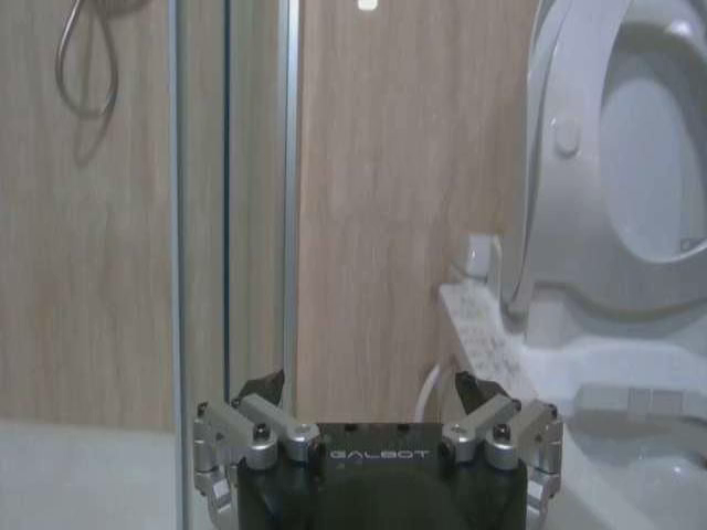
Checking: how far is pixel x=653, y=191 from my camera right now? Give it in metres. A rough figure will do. 0.57 m.
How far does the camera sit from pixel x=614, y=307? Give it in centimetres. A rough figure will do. 54 cm.
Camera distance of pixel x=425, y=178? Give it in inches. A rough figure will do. 34 in.
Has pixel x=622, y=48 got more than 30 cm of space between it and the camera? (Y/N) Y.
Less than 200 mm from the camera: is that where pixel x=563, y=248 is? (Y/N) N.
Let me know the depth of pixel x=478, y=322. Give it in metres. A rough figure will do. 0.55 m.
